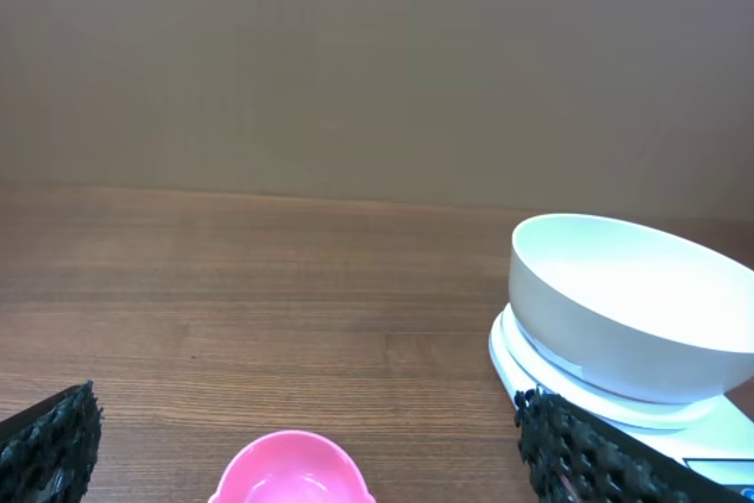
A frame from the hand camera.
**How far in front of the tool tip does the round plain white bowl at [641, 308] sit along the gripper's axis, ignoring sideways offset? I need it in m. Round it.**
0.23 meters

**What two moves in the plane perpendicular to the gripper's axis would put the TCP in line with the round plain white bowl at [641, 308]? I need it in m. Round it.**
0.26 meters to the right, then 0.13 meters down

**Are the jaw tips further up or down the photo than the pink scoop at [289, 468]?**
Up

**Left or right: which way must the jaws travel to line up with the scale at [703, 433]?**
Right

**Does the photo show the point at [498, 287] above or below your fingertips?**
Above

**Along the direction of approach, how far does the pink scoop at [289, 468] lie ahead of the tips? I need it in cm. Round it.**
9 centimeters

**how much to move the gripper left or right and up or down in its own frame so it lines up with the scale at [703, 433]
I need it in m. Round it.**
0.24 meters to the right, then 0.16 meters down

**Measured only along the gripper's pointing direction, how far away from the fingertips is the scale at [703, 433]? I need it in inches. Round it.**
5 inches

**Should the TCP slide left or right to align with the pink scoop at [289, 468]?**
Left

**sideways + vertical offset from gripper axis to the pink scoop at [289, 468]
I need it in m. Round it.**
0.02 meters to the left, then 0.14 meters down

